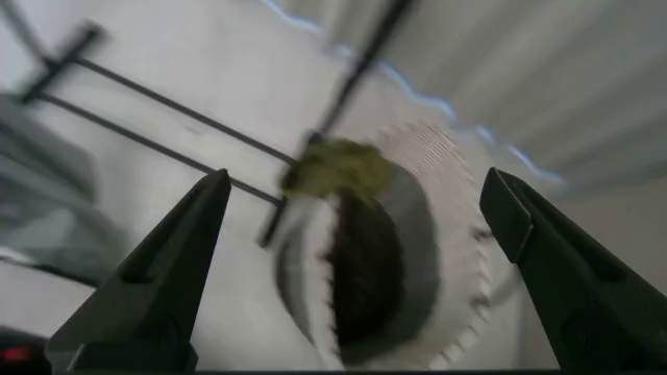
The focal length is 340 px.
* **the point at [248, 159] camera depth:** 102cm
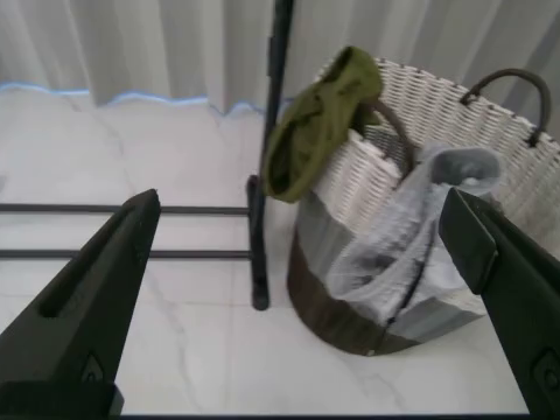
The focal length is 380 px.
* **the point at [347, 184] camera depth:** 53cm
